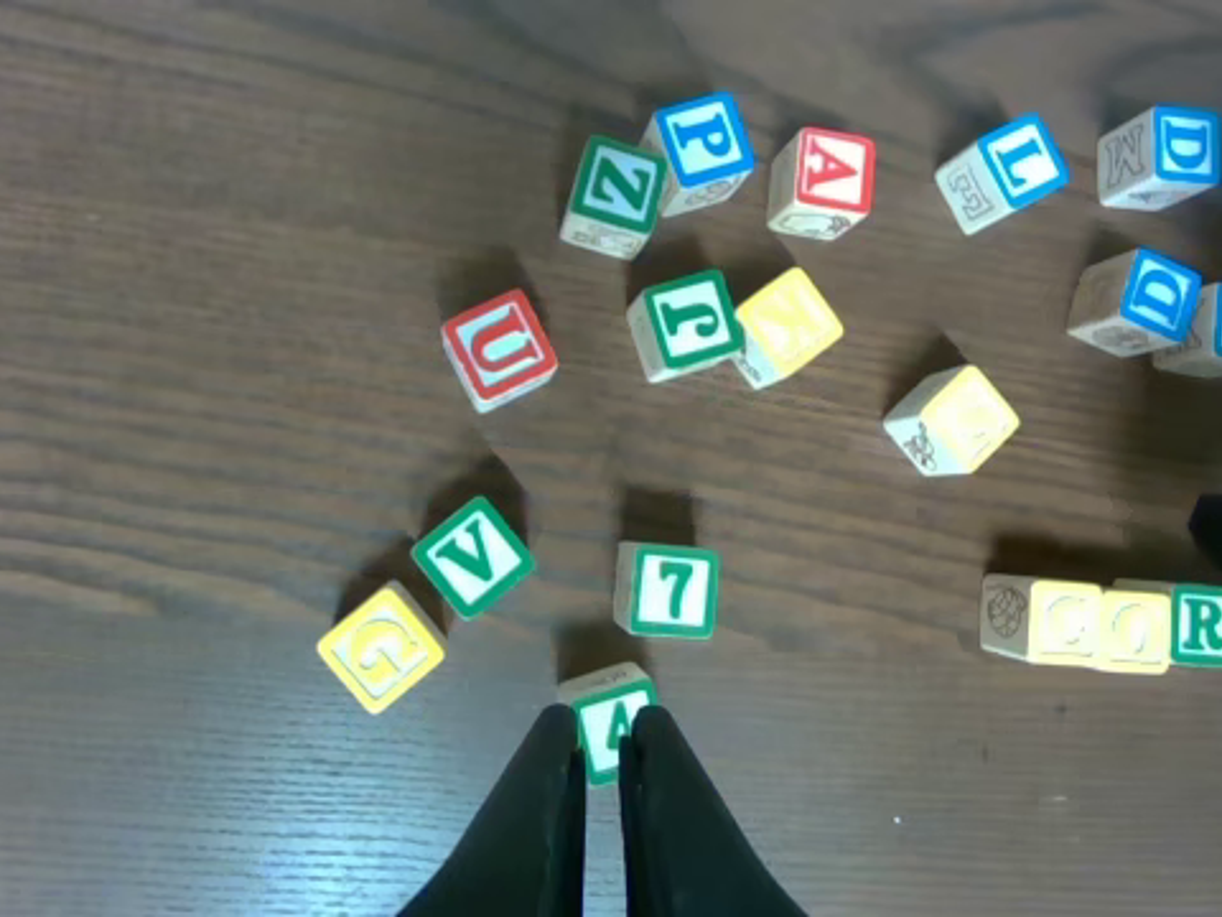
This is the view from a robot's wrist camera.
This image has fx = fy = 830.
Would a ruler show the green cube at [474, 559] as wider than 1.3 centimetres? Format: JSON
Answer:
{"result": true}
